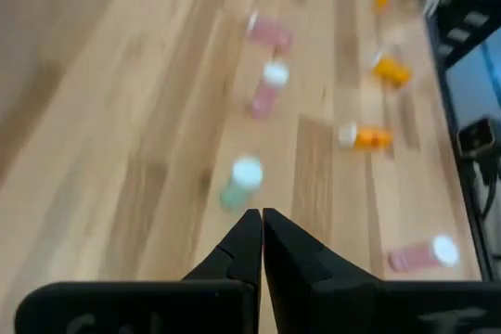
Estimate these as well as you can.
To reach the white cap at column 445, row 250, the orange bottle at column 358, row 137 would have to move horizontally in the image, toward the right.
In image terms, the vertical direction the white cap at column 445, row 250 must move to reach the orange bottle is up.
